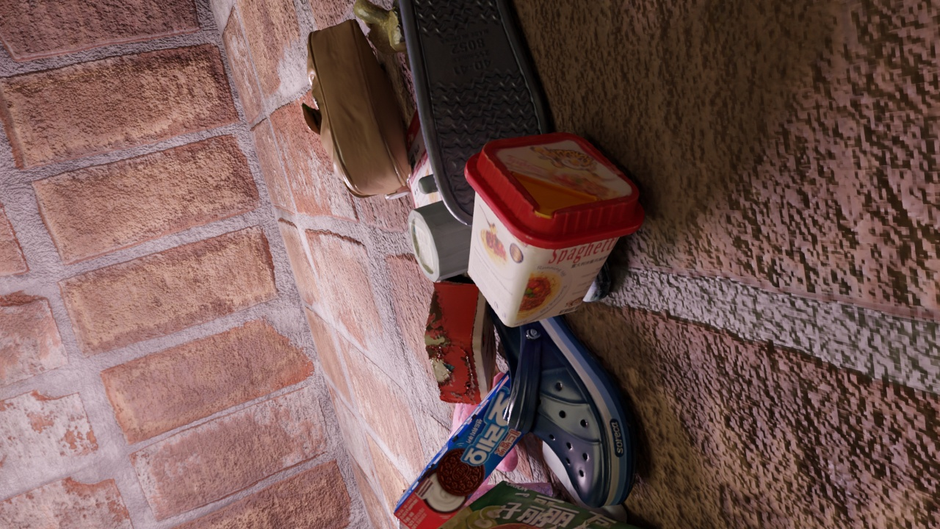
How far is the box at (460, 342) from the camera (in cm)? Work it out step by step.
Edge pixels: (458, 282), (461, 403)
Actual size across the view ≈ 14.4 cm
Size in pixels = √((461 - 458)² + (403 - 282)²) = 121 px
Focal length ≈ 670 px
Distance = focal length · actual size / size in pixels = 670 · 14.4 / 121 = 79.7 cm
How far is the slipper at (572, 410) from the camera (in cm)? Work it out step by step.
Edge pixels: (492, 314), (632, 486)
Actual size across the view ≈ 22.1 cm
Size in pixels = √((632 - 492)² + (486 - 314)²) = 222 px
Distance = focal length · actual size / size in pixels = 670 · 22.1 / 222 = 66.7 cm
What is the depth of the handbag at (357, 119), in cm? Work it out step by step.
Edge pixels: (323, 29), (381, 194)
Actual size across the view ≈ 20.9 cm
Size in pixels = √((381 - 323)² + (194 - 29)²) = 175 px
Distance = focal length · actual size / size in pixels = 670 · 20.9 / 175 = 80.0 cm
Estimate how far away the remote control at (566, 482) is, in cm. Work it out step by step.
Edge pixels: (542, 453), (626, 522)
Actual size across the view ≈ 11.9 cm
Size in pixels = √((626 - 542)² + (522 - 453)²) = 109 px
Distance = focal length · actual size / size in pixels = 670 · 11.9 / 109 = 73.1 cm
